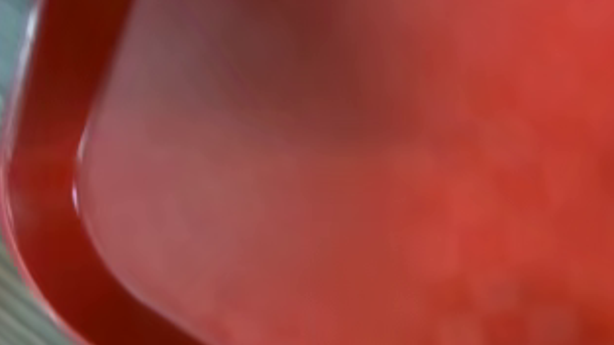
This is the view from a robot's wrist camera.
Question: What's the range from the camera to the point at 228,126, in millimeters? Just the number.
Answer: 175

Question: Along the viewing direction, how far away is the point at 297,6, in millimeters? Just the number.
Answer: 157

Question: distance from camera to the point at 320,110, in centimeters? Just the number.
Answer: 16.3

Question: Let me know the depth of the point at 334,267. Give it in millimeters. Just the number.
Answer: 174

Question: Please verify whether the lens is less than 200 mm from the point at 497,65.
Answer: yes

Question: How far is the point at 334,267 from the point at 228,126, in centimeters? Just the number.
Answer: 4.7

